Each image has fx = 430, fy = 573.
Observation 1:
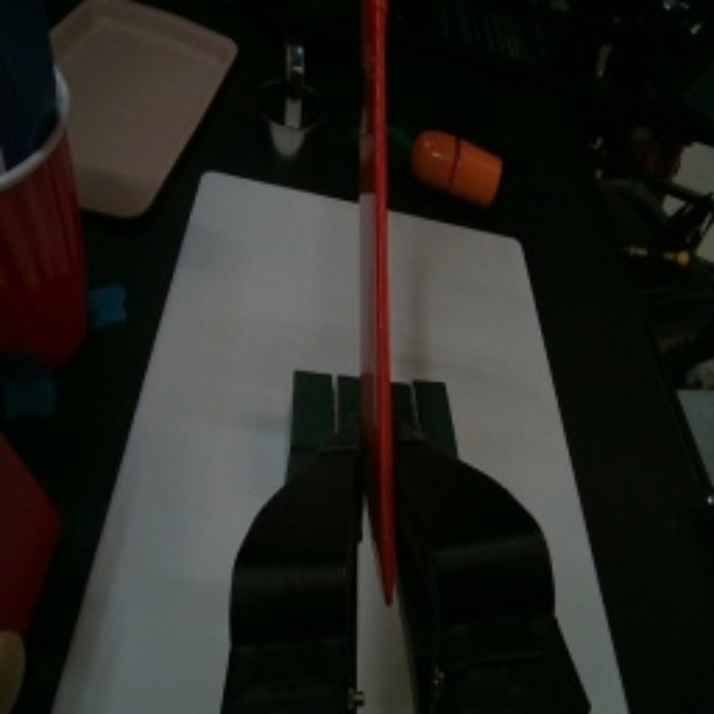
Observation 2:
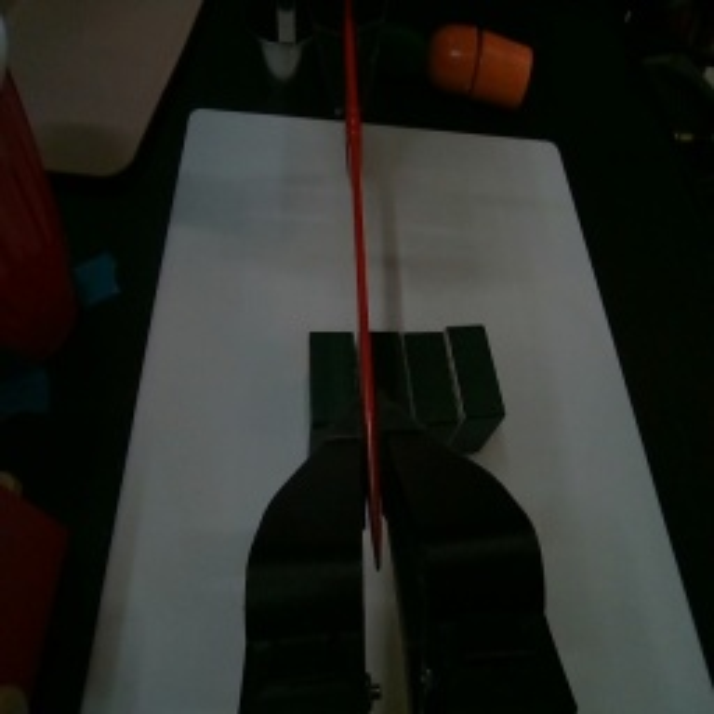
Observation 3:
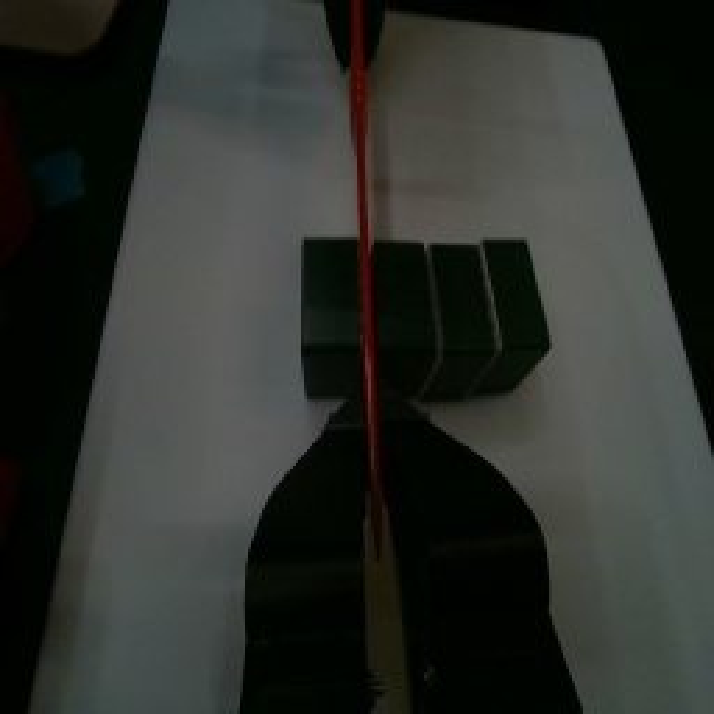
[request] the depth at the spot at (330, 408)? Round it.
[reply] about 0.17 m
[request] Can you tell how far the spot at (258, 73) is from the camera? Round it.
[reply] about 0.23 m
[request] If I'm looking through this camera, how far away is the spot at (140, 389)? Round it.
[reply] about 0.17 m
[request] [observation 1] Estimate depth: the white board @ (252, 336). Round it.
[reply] about 0.27 m
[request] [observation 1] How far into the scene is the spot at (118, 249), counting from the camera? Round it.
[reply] about 0.29 m
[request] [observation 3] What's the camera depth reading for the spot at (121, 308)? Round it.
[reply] about 0.18 m
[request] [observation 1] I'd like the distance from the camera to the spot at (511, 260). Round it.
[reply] about 0.36 m
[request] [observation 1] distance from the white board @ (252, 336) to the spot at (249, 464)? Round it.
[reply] about 0.07 m
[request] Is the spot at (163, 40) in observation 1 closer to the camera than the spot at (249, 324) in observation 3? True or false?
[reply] false
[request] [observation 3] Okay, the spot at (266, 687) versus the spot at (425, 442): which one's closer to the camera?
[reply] the spot at (266, 687)
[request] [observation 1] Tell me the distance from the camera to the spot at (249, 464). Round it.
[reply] about 0.23 m
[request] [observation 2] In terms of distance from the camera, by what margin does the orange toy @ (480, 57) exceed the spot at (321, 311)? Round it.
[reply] about 0.06 m
